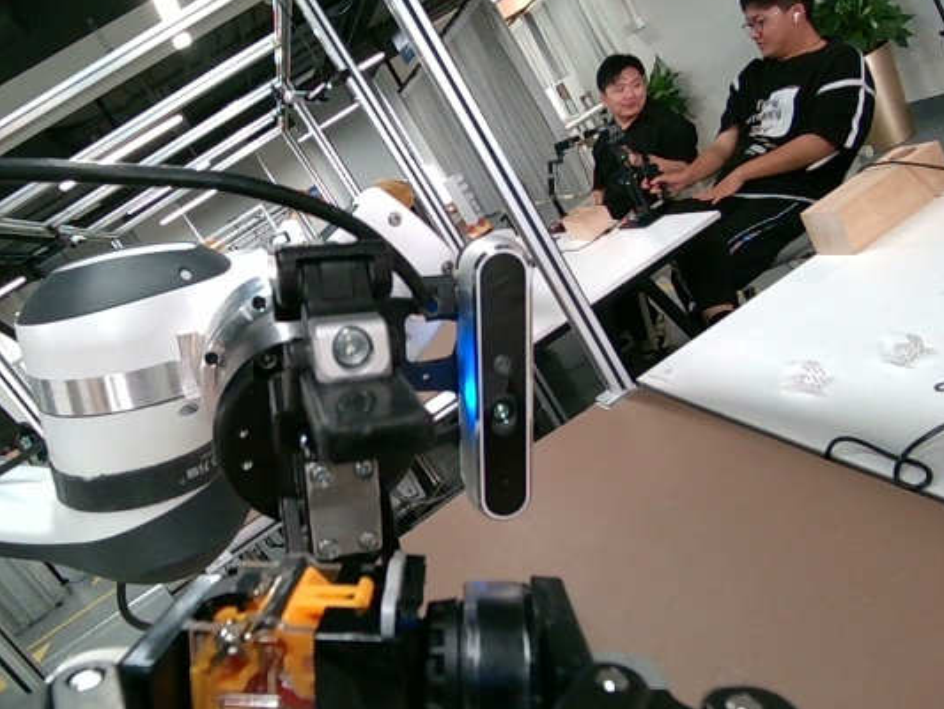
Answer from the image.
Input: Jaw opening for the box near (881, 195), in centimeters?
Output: 12 centimeters.
